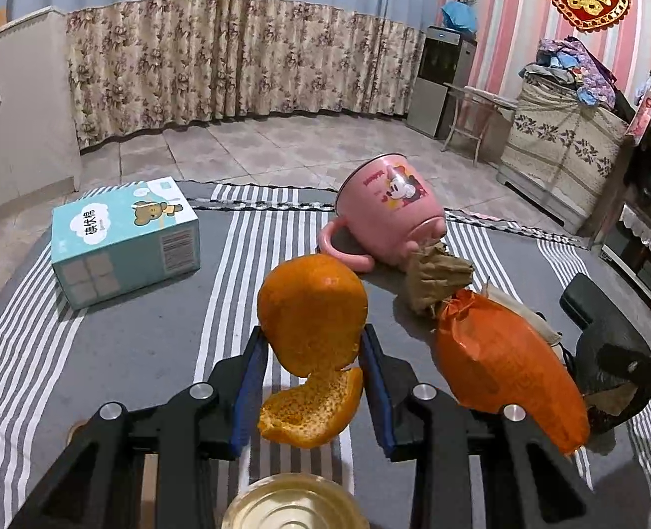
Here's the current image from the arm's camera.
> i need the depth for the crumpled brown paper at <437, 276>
188mm from the camera.
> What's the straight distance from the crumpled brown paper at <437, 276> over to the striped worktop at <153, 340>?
Roughly 182mm.
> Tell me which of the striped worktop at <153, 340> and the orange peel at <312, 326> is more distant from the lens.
The striped worktop, it's more distant.
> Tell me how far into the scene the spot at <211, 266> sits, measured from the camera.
The camera is 222mm from the spot at <211, 266>.
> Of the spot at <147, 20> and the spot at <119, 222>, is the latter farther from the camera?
No.
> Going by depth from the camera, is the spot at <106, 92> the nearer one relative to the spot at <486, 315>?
No.
